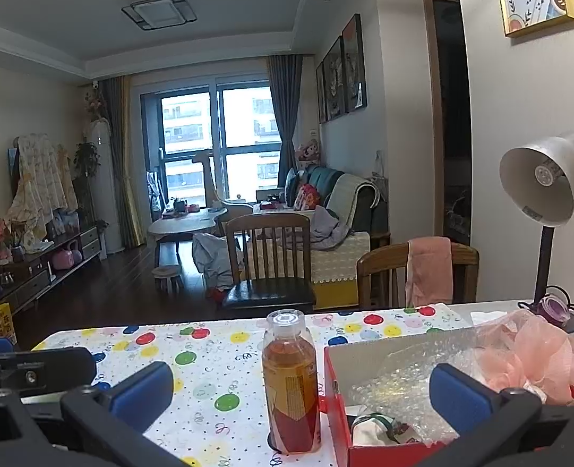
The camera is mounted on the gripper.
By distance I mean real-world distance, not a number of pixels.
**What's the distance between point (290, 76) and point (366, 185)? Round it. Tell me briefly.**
roughly 10 feet

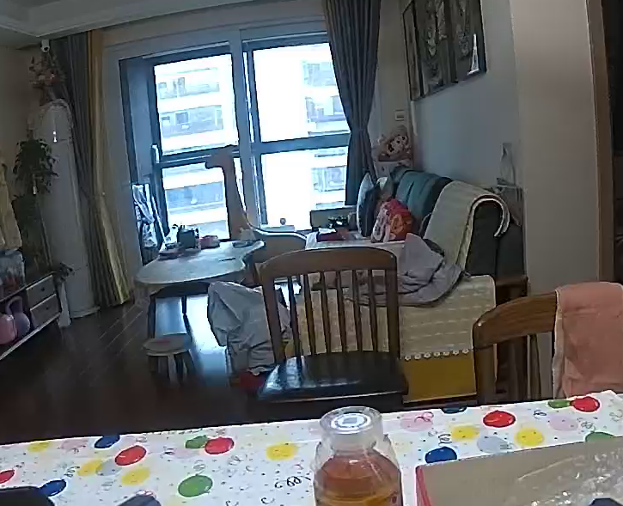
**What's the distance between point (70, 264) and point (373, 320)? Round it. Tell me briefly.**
roughly 11 feet

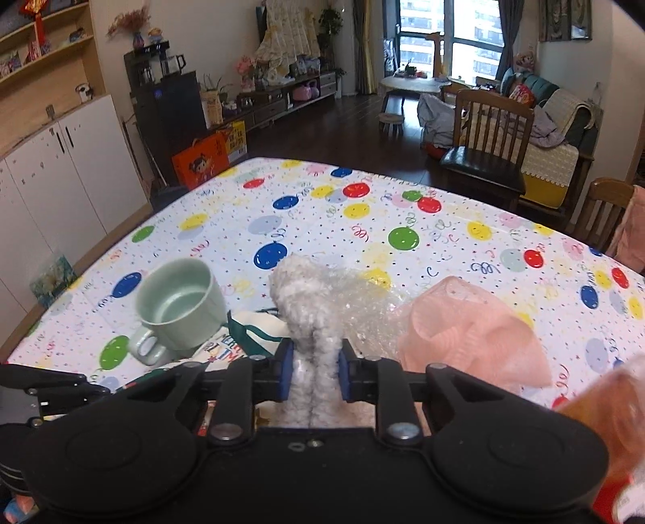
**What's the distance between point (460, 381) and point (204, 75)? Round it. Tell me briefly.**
roughly 10 feet

